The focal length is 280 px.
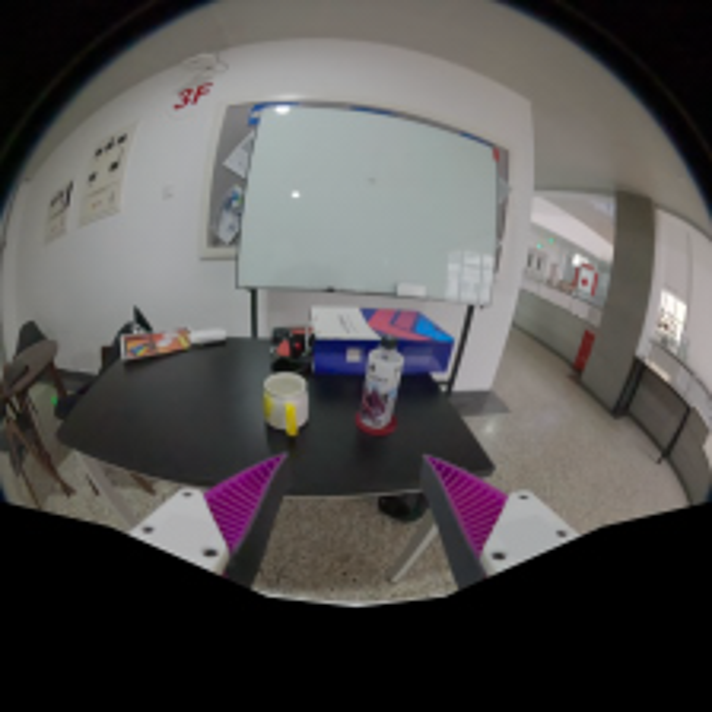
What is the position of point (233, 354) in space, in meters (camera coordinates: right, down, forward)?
(-0.370, -0.002, 0.783)

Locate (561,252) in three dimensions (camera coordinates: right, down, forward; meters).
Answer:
(3.800, -1.904, 3.832)

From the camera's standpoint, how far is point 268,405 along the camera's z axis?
0.504 m

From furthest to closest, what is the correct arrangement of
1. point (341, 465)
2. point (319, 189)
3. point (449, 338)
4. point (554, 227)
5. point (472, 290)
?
1. point (554, 227)
2. point (472, 290)
3. point (319, 189)
4. point (449, 338)
5. point (341, 465)

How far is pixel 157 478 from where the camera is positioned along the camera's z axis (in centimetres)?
35.0

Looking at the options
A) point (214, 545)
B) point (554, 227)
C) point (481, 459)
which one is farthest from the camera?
point (554, 227)

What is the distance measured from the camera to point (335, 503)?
3.938 ft

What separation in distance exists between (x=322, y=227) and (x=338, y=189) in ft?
0.607

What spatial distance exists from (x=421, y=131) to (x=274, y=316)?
1317 mm

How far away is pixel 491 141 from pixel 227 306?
6.745 ft

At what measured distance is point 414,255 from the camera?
1176 mm

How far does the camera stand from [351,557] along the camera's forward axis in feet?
3.066

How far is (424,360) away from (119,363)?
0.960 metres

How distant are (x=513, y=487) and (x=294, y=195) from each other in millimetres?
1917

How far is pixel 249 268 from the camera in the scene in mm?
1085

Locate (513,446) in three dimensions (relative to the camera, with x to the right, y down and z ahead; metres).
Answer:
(1.116, 0.651, 1.676)

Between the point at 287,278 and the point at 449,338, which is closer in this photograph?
the point at 449,338

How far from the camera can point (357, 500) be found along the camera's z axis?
1.231m

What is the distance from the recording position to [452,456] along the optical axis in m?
0.506

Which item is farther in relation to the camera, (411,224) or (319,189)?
(411,224)

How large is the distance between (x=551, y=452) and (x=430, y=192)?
6.321 ft

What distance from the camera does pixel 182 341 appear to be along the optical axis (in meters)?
0.808

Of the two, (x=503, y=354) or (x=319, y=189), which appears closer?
(x=319, y=189)
